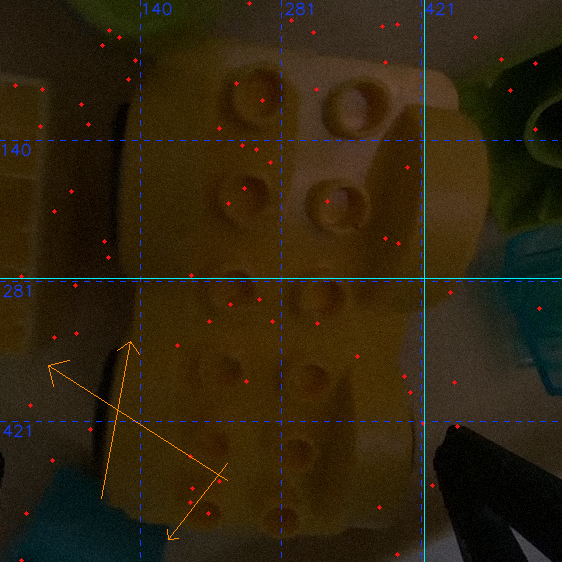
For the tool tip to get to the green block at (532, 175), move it 63 mm right, 53 mm up and 21 mm forward.
